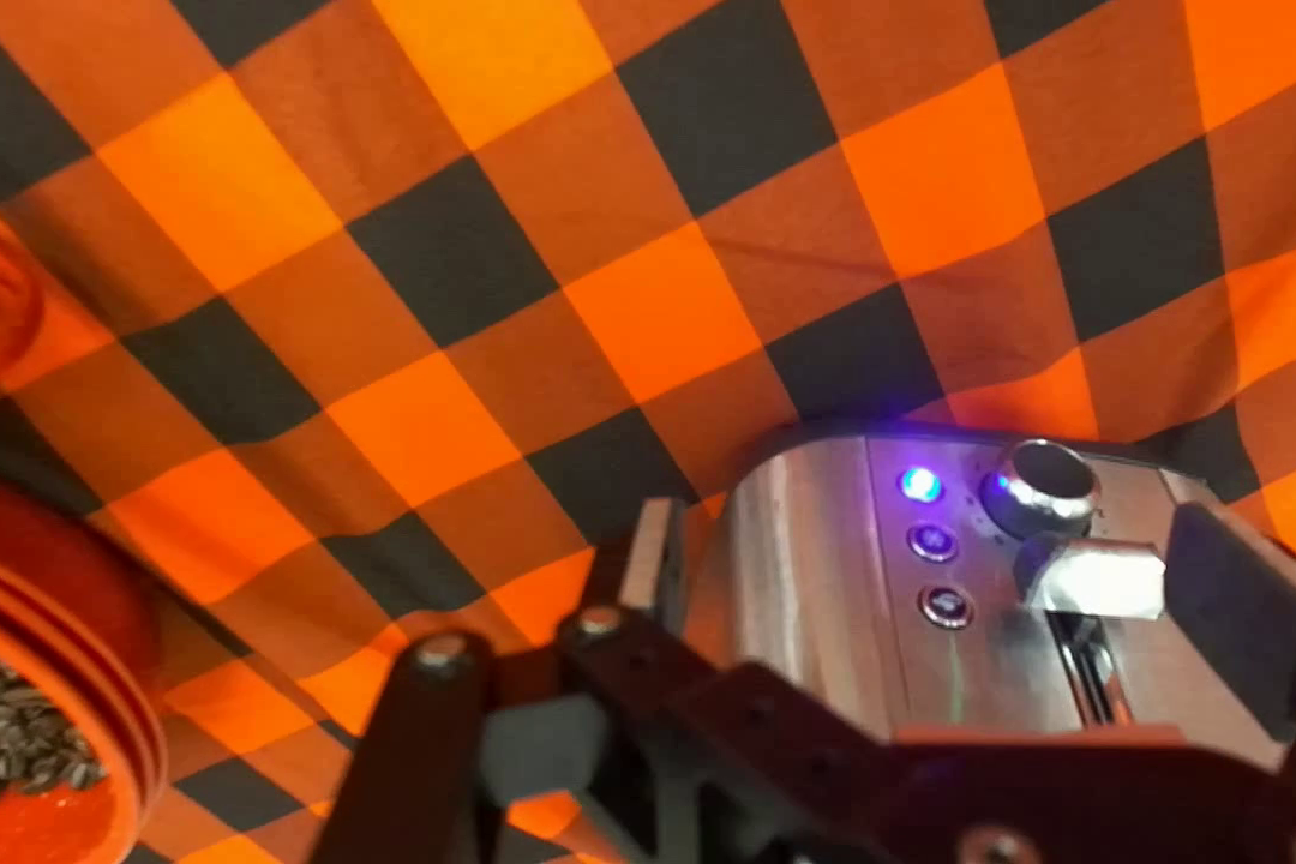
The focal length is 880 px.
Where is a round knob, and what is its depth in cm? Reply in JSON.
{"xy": [1039, 490], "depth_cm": 20.1}
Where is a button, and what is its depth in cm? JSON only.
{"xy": [933, 541], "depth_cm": 20.1}
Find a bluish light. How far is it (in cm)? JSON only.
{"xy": [917, 484], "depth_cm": 21.3}
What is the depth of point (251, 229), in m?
0.216
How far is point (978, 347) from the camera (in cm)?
23.5
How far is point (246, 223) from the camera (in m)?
0.215
